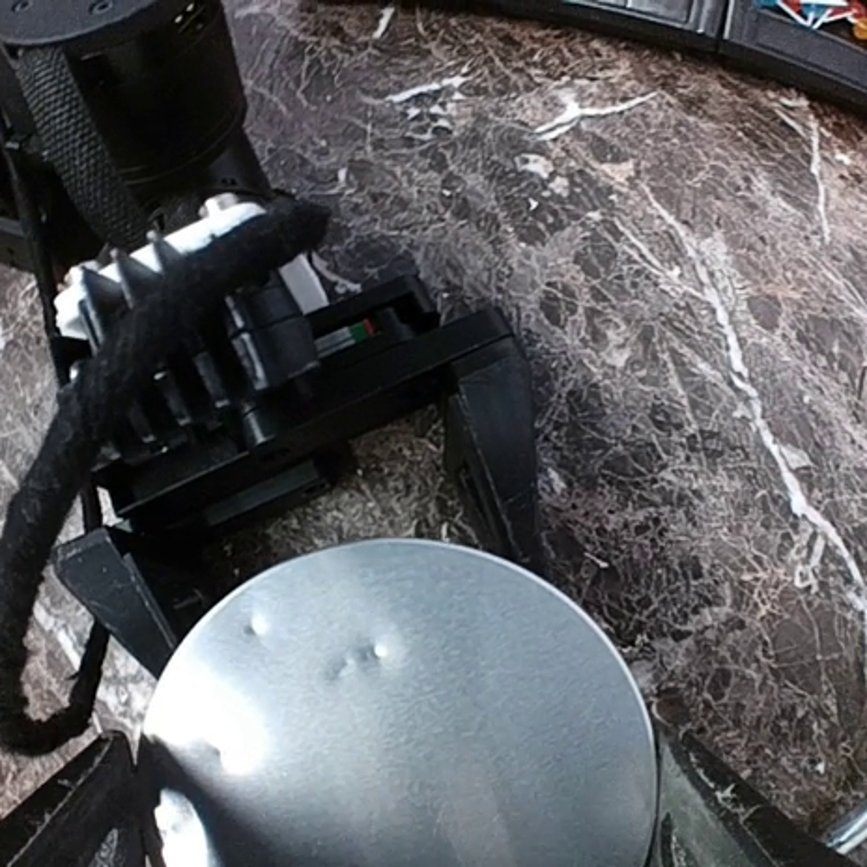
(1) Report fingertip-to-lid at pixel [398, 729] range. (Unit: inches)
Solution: 0.4
